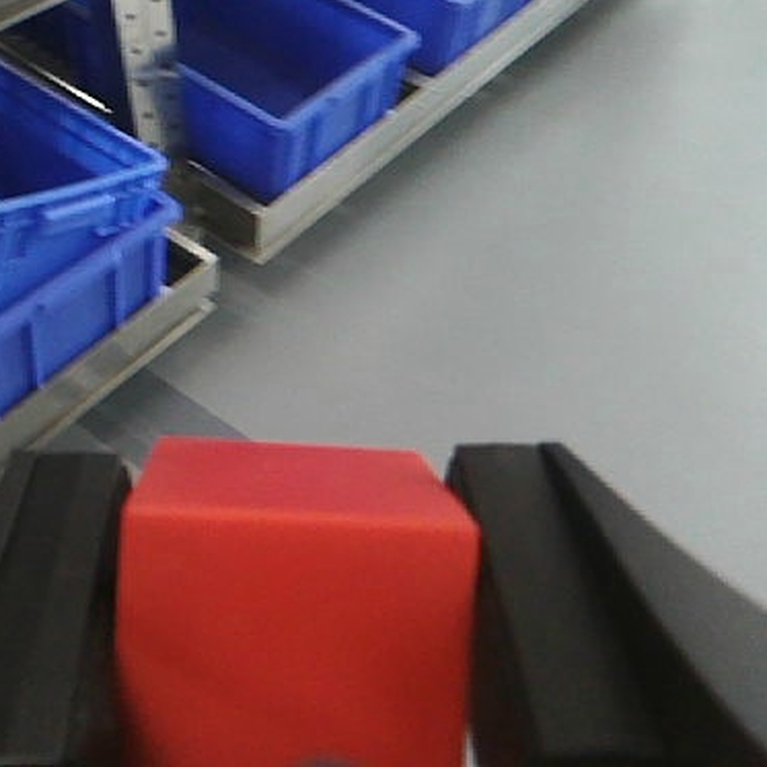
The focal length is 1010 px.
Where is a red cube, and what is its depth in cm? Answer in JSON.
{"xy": [299, 576], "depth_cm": 9.5}
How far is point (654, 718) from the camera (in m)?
0.076
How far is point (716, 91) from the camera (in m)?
2.121
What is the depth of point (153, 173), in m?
1.233
